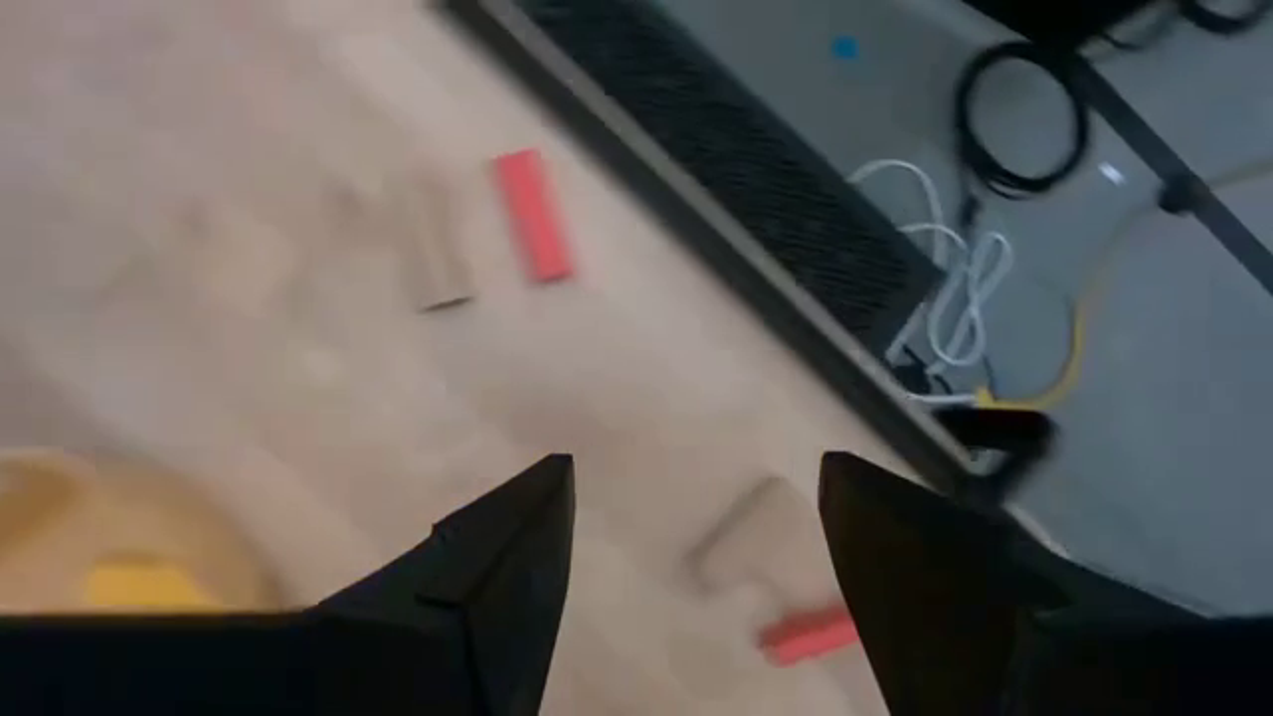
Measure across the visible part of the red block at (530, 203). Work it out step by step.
True span ≈ 7.5 cm
Opposite edges: (515, 154), (553, 279)
Apparent span = √((553 - 515)² + (279 - 154)²) = 131 px
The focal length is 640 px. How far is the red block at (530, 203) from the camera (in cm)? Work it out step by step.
Distance from the camera = focal length · true span / apparent span = 640 · 7.5 / 131 = 36.6 cm
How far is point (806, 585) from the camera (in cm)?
39.2
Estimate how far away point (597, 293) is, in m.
0.383
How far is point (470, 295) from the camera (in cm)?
37.4
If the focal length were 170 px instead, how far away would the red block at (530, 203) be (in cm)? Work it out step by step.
Distance from the camera = focal length · true span / apparent span = 170 · 7.5 / 131 = 9.7 cm
